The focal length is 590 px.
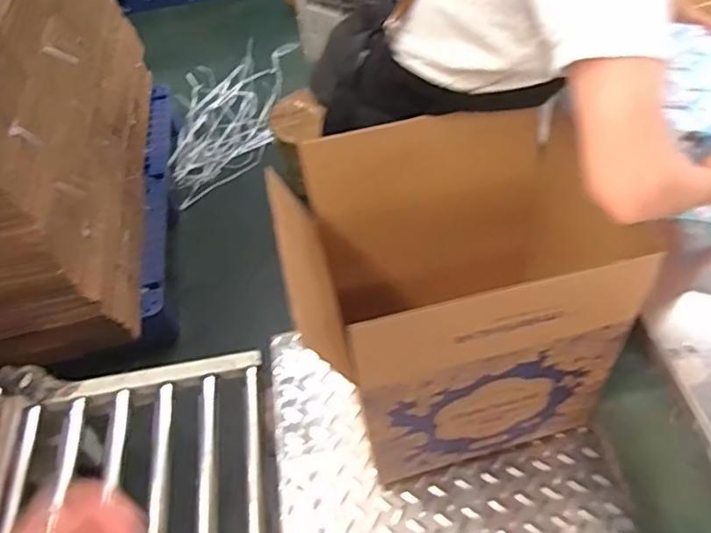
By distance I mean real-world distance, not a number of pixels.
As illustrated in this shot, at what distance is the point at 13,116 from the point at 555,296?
3.608 feet

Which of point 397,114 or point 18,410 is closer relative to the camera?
point 397,114

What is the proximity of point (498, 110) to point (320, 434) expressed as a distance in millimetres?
593

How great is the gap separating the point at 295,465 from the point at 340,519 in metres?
0.107

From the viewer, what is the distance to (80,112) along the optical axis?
5.117 feet

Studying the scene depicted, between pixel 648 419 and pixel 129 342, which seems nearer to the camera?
pixel 648 419

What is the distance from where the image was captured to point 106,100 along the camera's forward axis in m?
1.786

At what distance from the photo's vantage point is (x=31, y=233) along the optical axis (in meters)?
1.229

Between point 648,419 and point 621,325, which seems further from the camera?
point 648,419

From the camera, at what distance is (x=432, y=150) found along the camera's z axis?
81.8cm

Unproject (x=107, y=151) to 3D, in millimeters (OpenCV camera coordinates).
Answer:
(-690, -331, 1689)

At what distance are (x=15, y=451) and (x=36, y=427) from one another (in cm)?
4.5

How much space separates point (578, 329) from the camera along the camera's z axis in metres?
0.695

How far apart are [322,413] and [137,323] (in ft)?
2.525

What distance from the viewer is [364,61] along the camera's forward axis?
2.640ft

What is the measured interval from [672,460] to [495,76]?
45.98 inches

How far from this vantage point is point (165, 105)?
238.4cm

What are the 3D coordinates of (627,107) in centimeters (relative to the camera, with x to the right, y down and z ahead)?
(24.1, -14.0, 49.2)

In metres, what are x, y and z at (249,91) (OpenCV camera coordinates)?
(-0.461, -0.775, 2.560)

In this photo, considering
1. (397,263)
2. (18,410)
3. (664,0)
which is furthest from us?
(18,410)

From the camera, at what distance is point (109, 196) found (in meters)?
1.587

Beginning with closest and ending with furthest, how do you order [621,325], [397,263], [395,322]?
1. [395,322]
2. [621,325]
3. [397,263]

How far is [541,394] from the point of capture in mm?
835
